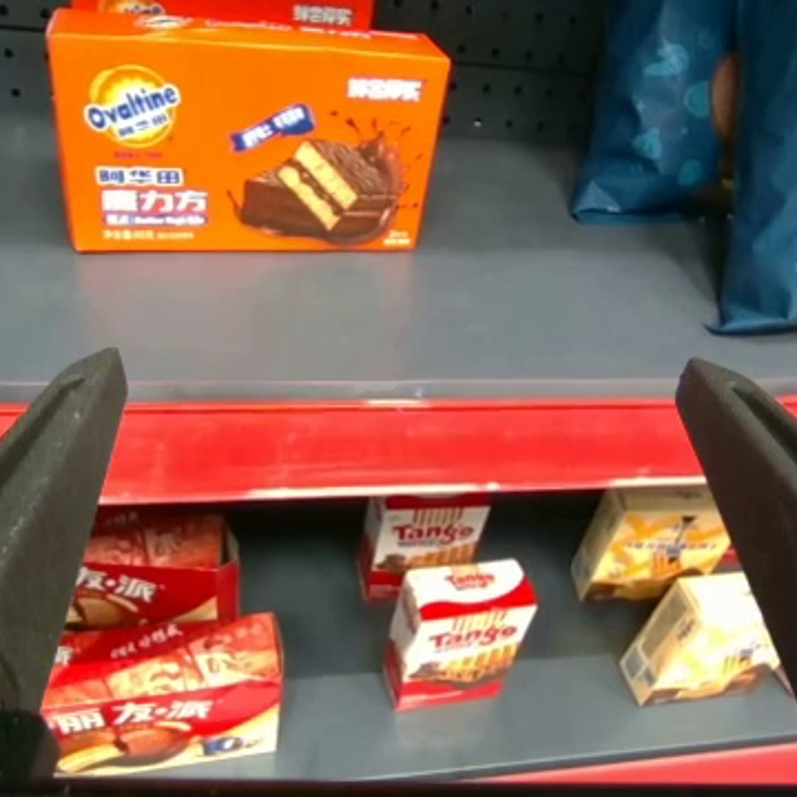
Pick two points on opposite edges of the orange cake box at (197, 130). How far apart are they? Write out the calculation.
Actual size ≈ 17.2 cm
Endpoints: (58, 130), (437, 130)
Apparent size = 437 - 58 = 379 px
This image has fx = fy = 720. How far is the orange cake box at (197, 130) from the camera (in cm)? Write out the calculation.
Depth = focal length * actual size / apparent size = 720 * 17.2 / 379 = 32.7 cm
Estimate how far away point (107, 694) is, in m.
0.469
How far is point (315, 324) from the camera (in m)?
0.324
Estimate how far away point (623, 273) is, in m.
0.395
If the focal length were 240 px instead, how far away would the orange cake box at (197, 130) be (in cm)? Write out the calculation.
Depth = focal length * actual size / apparent size = 240 * 17.2 / 379 = 10.9 cm
